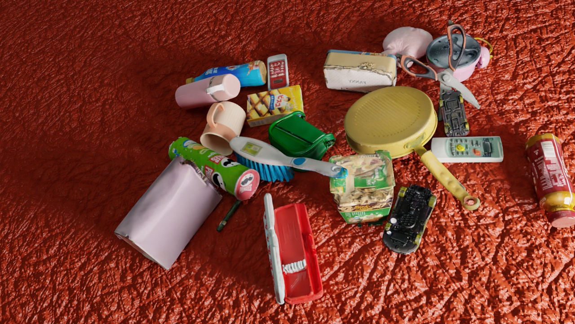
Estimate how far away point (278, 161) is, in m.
0.81
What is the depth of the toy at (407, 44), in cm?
101.9
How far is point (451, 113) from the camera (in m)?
0.86
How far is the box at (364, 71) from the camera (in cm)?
98.9
